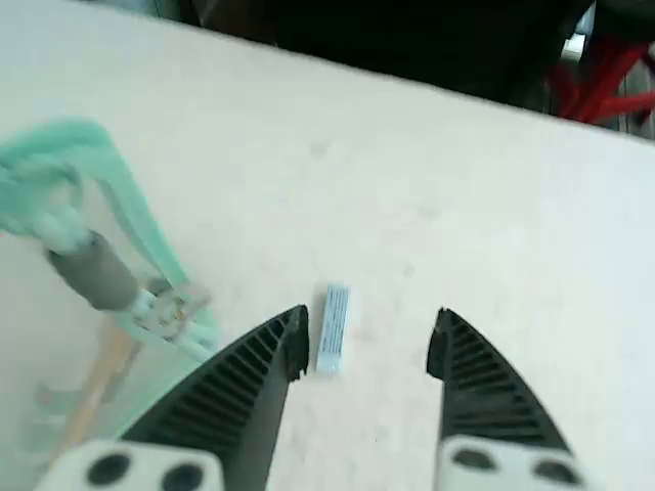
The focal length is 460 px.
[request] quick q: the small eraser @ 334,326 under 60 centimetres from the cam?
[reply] yes
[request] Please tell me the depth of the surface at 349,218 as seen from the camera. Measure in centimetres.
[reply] The depth is 38.8 centimetres.
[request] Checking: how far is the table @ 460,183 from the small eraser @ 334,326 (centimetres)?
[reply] roughly 17.6 centimetres
